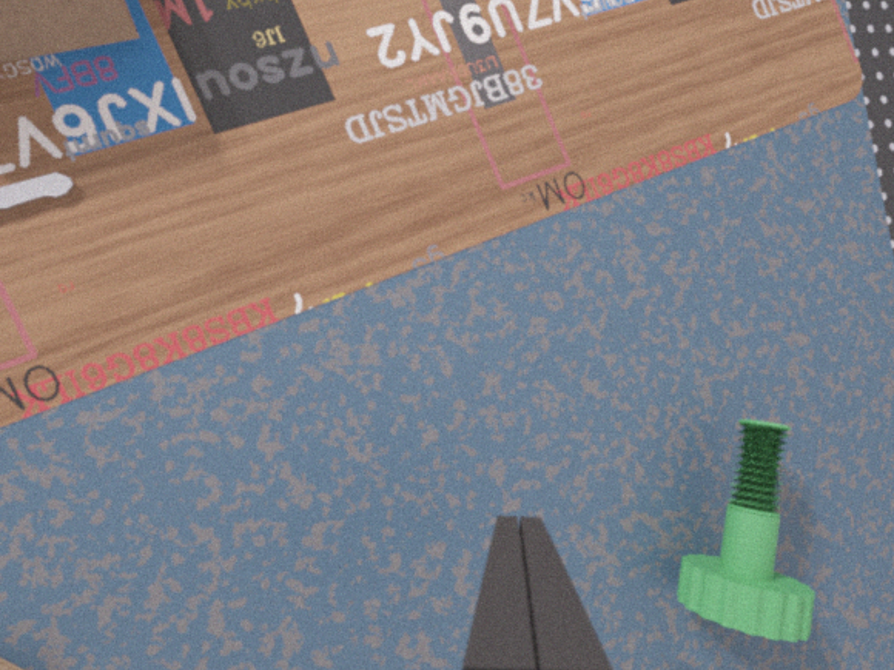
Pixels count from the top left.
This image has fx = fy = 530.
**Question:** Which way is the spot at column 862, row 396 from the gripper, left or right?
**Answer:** right

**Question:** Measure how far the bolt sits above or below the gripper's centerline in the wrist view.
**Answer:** down 1.9in

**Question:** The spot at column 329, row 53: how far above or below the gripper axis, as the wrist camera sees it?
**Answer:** up 5.1in

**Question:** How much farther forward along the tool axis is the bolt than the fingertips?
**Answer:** 2.0in

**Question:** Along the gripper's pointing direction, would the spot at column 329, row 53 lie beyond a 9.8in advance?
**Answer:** no

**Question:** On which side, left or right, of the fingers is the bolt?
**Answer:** right

